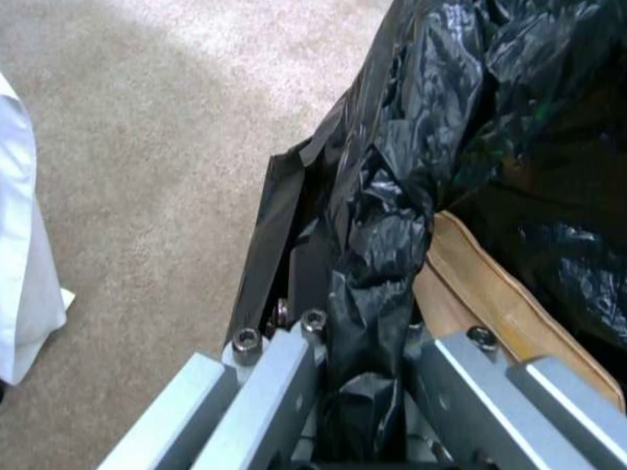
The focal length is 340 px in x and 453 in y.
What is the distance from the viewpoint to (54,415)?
33.3cm

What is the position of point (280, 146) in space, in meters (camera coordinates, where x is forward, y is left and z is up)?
(0.631, 0.060, 0.124)

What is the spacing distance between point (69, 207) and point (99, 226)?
2.00 inches

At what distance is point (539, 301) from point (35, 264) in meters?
0.410

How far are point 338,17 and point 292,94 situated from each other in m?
0.391

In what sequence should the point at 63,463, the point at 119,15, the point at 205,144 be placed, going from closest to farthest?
1. the point at 63,463
2. the point at 205,144
3. the point at 119,15

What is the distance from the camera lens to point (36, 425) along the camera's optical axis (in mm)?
325

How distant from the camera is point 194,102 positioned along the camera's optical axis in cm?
64.7

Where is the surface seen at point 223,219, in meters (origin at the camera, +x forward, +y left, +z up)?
(0.514, 0.136, 0.018)

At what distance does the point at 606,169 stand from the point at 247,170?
0.489m

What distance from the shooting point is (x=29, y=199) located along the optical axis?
0.269m

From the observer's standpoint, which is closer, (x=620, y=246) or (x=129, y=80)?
(x=620, y=246)

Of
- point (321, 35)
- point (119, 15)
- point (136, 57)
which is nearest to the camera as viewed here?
point (136, 57)

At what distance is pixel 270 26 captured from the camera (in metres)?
0.879

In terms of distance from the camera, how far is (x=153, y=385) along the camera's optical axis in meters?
0.369

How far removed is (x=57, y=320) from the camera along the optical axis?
14.15 inches

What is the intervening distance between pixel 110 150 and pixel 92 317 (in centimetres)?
23.4

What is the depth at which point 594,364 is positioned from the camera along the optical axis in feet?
0.566

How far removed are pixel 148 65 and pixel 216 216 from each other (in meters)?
0.340

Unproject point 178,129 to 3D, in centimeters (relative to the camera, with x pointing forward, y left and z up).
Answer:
(59.7, 23.9, 14.0)

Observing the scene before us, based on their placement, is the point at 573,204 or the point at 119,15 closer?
the point at 573,204

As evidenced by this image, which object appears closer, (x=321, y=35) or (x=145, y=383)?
(x=145, y=383)

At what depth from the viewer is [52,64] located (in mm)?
614
